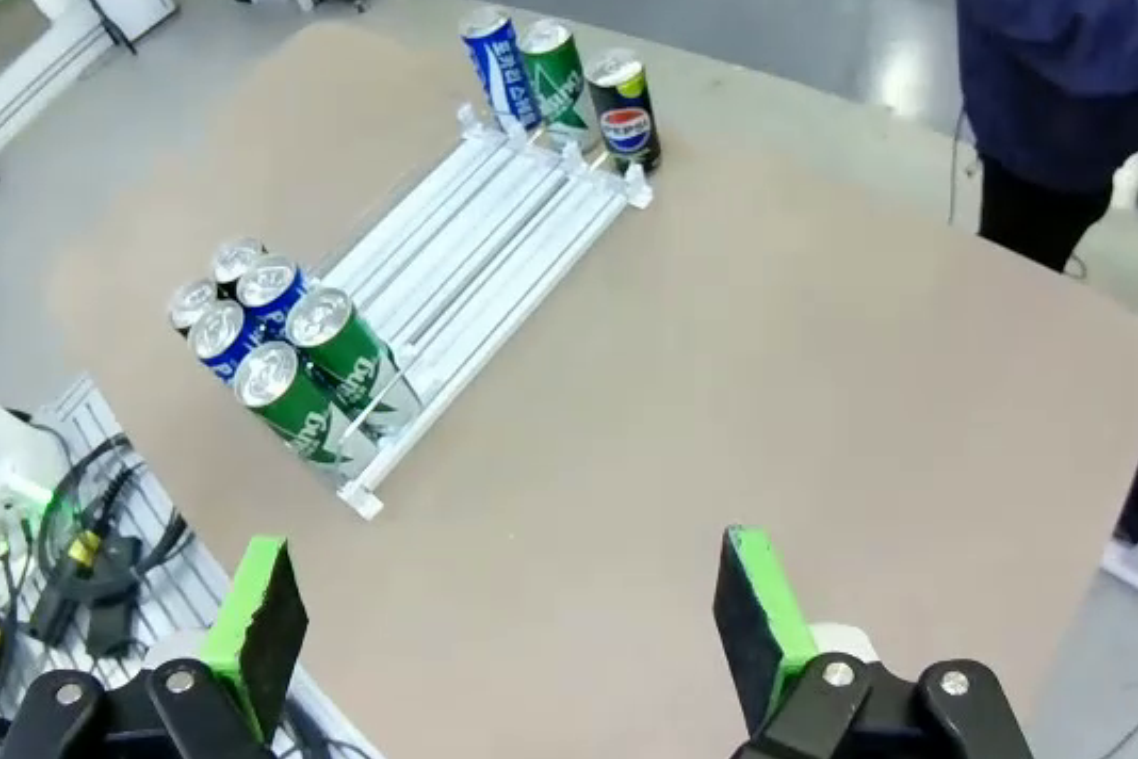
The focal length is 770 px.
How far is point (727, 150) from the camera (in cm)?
70.6
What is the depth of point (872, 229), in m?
0.61
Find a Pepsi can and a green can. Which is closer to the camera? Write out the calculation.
Pepsi can: pixel (616, 77), depth ≈ 63.8 cm
Green can: pixel (327, 329), depth ≈ 52.2 cm
Depths: 52.2 < 63.8
Closer to the camera: green can
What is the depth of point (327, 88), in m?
0.99
